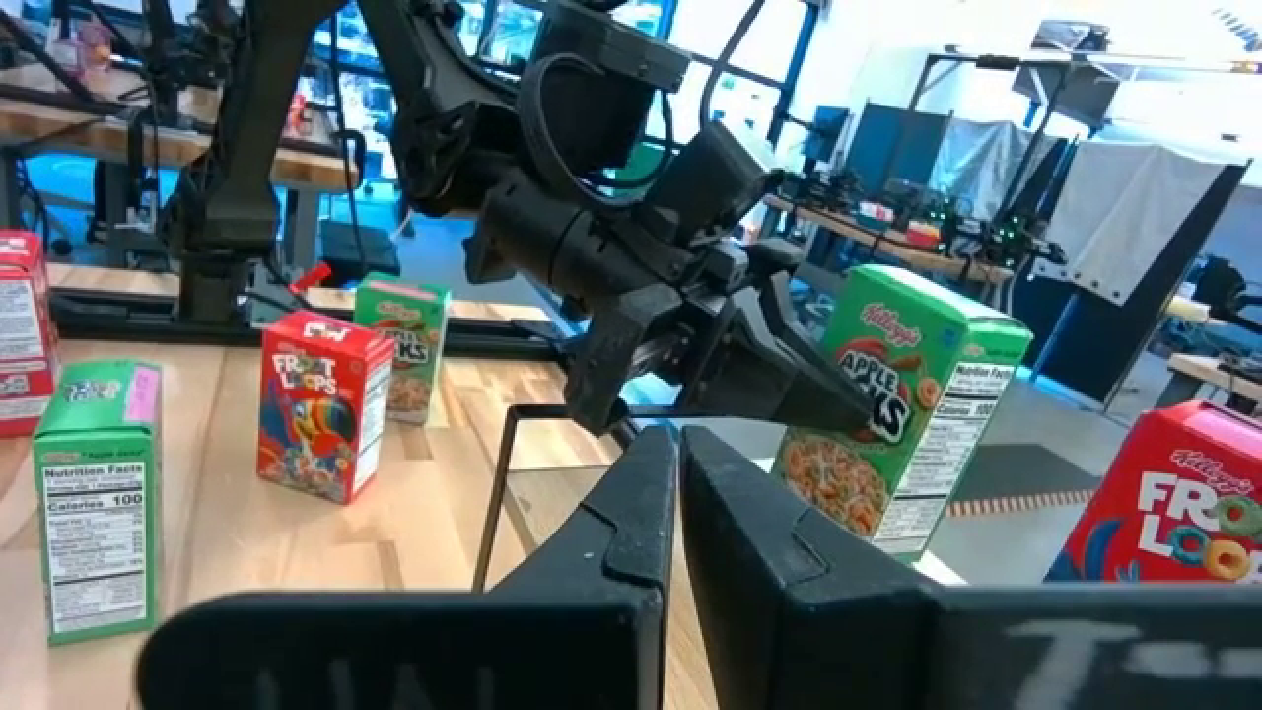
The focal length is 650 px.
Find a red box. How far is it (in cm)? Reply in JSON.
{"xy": [326, 355], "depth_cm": 42.2}
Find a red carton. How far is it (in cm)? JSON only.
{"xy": [36, 338], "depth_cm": 41.9}
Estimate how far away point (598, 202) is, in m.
0.296
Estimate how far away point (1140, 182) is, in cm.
368.1
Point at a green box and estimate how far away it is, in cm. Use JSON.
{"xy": [99, 434], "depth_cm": 28.5}
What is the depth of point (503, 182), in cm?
31.5
